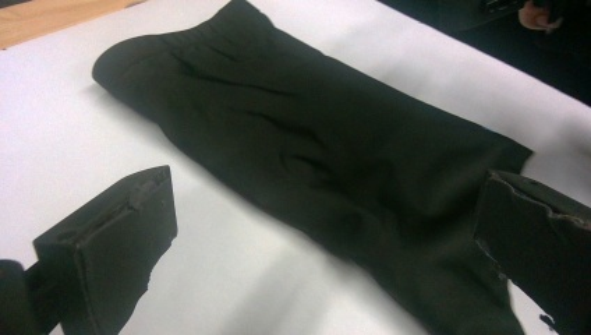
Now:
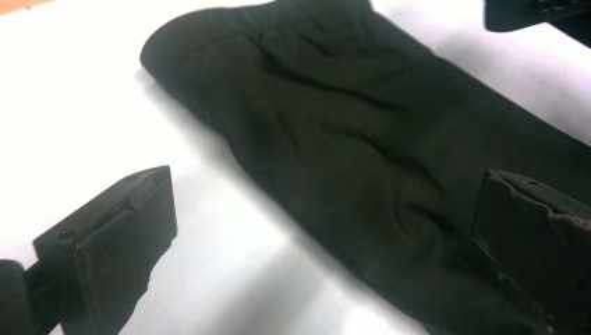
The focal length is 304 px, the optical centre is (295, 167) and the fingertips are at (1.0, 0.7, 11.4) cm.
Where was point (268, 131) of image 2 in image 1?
[187, 114]
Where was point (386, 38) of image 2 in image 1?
[285, 46]
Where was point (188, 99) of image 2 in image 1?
[129, 98]
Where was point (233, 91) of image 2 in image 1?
[160, 89]
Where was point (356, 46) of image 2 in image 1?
[258, 54]
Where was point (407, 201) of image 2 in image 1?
[292, 153]
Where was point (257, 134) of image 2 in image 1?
[180, 118]
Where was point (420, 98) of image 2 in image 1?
[309, 86]
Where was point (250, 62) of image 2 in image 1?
[172, 69]
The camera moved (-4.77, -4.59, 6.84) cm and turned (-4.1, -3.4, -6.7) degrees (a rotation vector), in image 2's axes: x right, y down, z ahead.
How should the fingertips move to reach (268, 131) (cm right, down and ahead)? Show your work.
In image 1: (187, 114)
Lens distortion: small
Corrected for the turn = (187, 114) rotated by (4.1, 3.4, 6.7) degrees = (213, 81)
Disparity in x = 213 − 268 = -55 px
Pixels from centre = 213 − 295 = -82 px
Depth = (focal length × move right − pixels from centre × move ahead) ÷ disparity = (304 × (-4.77) − (-82) × 6.84) ÷ (-55) = (-1450.08 − (-560.88)) ÷ (-55) = -889.2 ÷ (-55) = 16.2 cm
Right of the camera = (x − centre x) × depth ÷ focal length = (268 − 295) × 16.2 ÷ 304 = -1.4 cm
Down from the camera = (y − centre y) × depth ÷ focal length = (131 − 167) × 16.2 ÷ 304 = -1.9 cm
From the fingertips = (right, down, depth) − fingertips = (-1.4, -1.9, 16.2) − (1.0, 0.7, 11.4) = (-2.4, -2.6, 4.8) cm
If I closed now, would that point be between the fingertips? no
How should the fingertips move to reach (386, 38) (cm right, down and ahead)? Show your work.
In image 1: (285, 46)
Lens distortion: small
Corrected for the turn = (285, 46) rotated by (4.1, 3.4, 6.7) degrees = (319, 21)
Disparity in x = 319 − 386 = -67 px
Pixels from centre = 319 − 295 = 24 px
Depth = (focal length × move right − pixels from centre × move ahead) ÷ disparity = (304 × (-4.77) − 24 × 6.84) ÷ (-67) = (-1450.08 − 164.16) ÷ (-67) = -1614.24 ÷ (-67) = 24.1 cm
Right of the camera ≈ 7.3 cm
Down from the camera ≈ -10.3 cm
From the fingertips = (right, down, depth) − fingertips = (7.3, -10.3, 24.1) − (1.0, 0.7, 11.4) = (6.3, -11.0, 12.7) cm
If I closed now, would that point be between the fingertips? no
